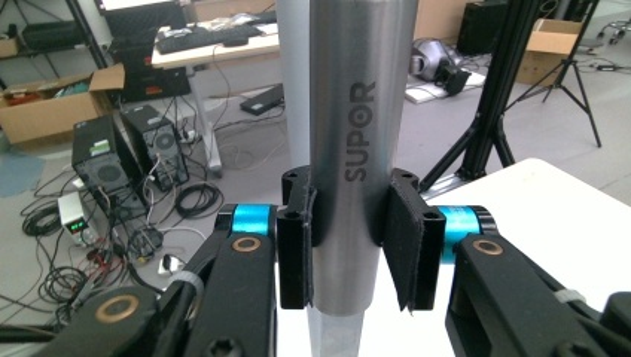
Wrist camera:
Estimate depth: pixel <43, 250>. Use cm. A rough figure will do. 138
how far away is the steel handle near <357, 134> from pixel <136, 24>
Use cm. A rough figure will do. 276
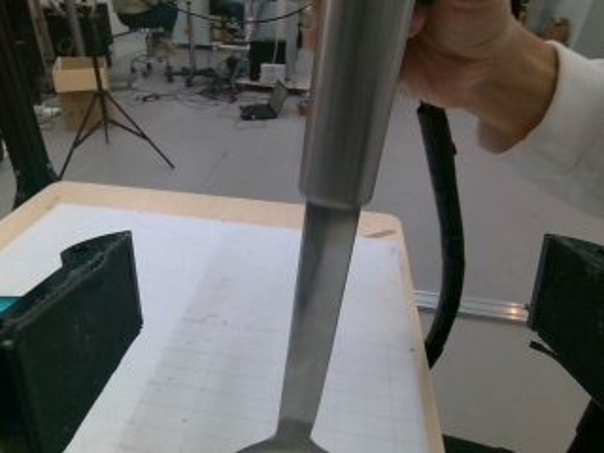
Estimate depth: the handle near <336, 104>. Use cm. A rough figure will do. 8
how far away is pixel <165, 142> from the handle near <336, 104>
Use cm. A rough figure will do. 262
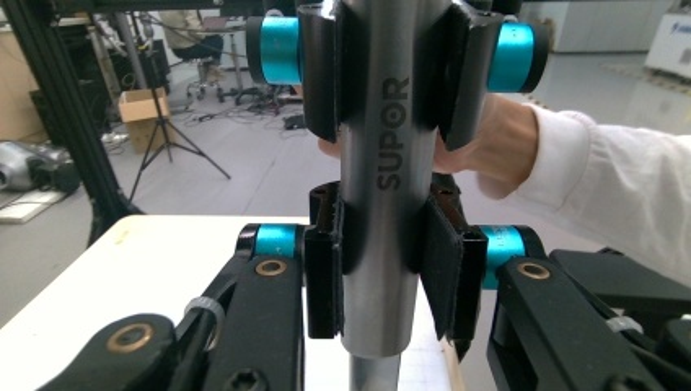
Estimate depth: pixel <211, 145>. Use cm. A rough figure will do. 270
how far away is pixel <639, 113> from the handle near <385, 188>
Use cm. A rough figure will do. 385
